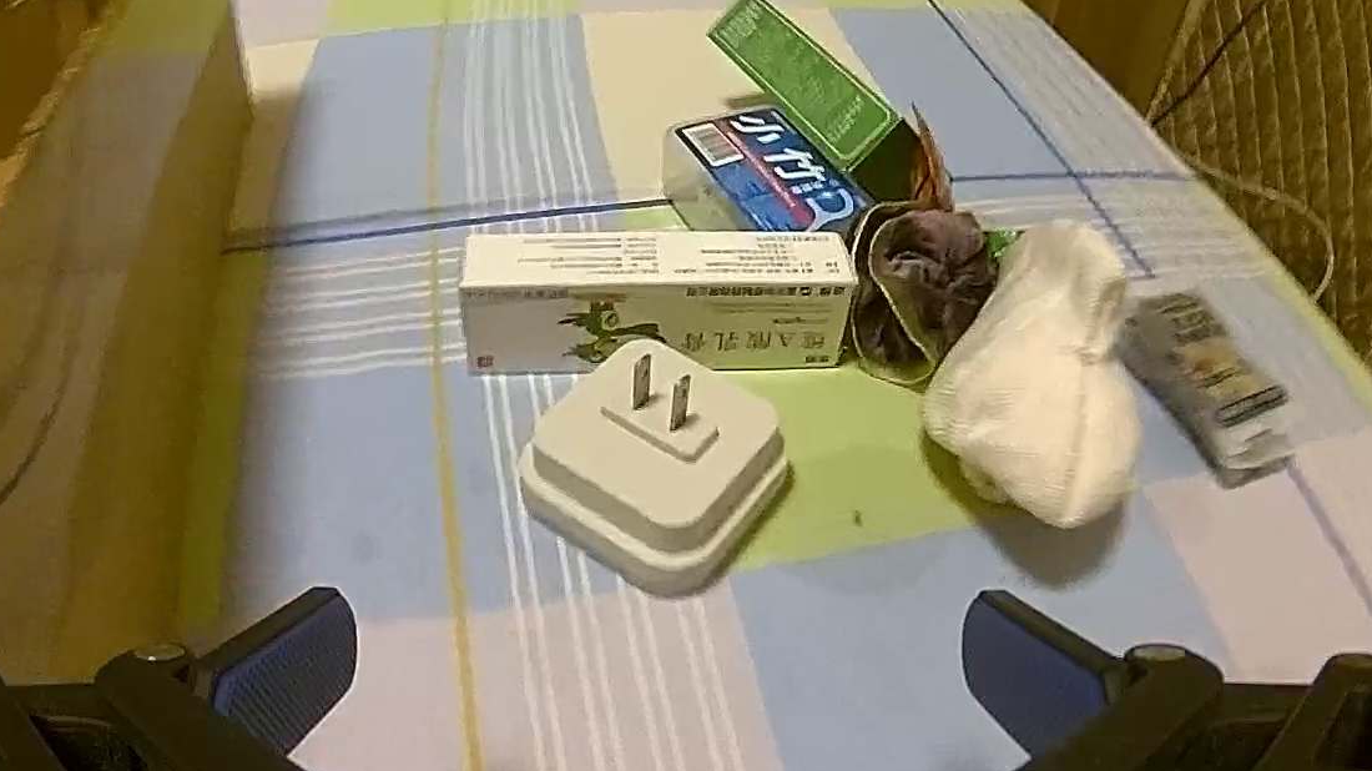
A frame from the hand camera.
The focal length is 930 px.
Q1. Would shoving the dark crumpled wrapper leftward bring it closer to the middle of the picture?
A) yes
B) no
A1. A)

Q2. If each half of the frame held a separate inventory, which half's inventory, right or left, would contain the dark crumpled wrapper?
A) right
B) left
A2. A)

